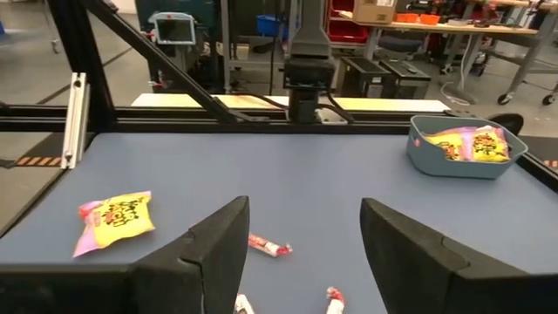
Image-frame direction for moving the packet near x=115, y=217 into line with the gripper: left or right? Answer: right
In this image, should the gripper shift left or right to widen the gap between itself and the teal bin near x=427, y=156? Answer: left
If the teal bin near x=427, y=156 is your reference, is the packet near x=115, y=217 up or down in this image? Answer: down
